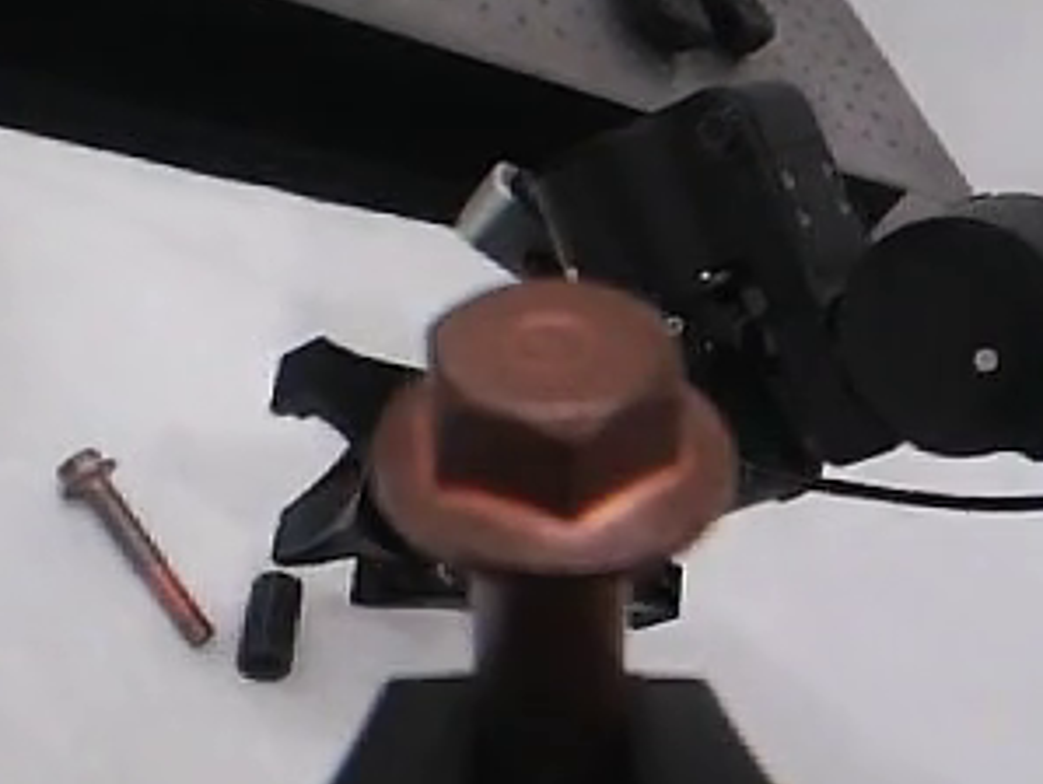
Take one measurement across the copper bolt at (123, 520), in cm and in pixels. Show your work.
Real size ≈ 7.1 cm
Edges: (71, 456), (211, 626)
Size in pixels = √((211 − 71)² + (626 − 456)²) = 220 px
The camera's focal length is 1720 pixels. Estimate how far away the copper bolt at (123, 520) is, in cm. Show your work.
Distance from the camera = focal length × real size ÷ size in pixels = 1720 × 7.1 ÷ 220 = 55.5 cm
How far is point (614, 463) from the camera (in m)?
0.093
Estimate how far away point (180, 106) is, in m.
0.757
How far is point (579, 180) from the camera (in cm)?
46.0
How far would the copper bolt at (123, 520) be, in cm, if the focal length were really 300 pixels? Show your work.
Distance from the camera = focal length × real size ÷ size in pixels = 300 × 7.1 ÷ 220 = 9.7 cm
